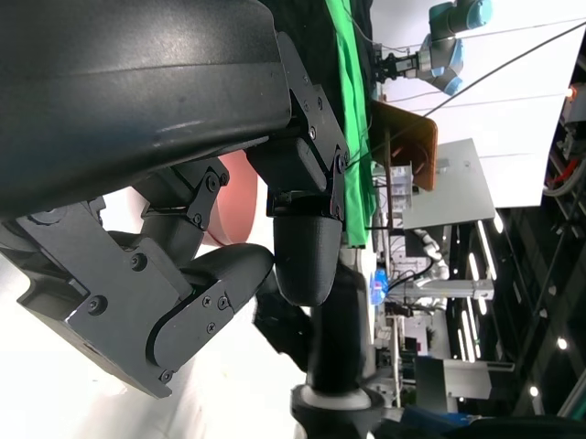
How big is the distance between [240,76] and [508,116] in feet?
8.007

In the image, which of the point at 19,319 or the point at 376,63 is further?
the point at 376,63

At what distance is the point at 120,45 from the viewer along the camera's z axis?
6.3 centimetres

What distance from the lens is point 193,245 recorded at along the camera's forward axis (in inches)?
5.39

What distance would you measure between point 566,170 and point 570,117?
0.680m

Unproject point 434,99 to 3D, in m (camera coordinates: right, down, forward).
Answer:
(0.768, -0.680, 2.035)

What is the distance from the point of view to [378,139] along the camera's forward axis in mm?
1277

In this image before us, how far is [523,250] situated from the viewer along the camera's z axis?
4834 mm

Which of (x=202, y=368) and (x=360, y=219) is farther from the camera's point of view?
(x=360, y=219)

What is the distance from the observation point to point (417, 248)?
3.147 metres

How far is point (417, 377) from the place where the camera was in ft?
14.940

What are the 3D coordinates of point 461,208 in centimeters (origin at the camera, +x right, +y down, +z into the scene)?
(67.3, -4.4, 148.7)

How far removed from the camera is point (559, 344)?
13.246 ft

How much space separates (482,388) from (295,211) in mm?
6090

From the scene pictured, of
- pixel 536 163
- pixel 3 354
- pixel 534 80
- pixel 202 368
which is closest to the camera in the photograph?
pixel 3 354

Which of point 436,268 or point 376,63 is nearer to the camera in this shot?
point 376,63

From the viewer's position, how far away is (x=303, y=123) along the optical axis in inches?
4.72

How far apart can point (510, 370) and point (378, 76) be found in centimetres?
521.9

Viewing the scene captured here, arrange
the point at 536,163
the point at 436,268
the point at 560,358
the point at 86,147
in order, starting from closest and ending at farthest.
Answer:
the point at 86,147
the point at 536,163
the point at 436,268
the point at 560,358

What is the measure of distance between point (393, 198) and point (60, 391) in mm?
1049

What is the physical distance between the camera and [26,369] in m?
0.200

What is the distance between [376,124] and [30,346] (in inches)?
49.26

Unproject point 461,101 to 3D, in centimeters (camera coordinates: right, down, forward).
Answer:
(95.8, -69.5, 210.9)
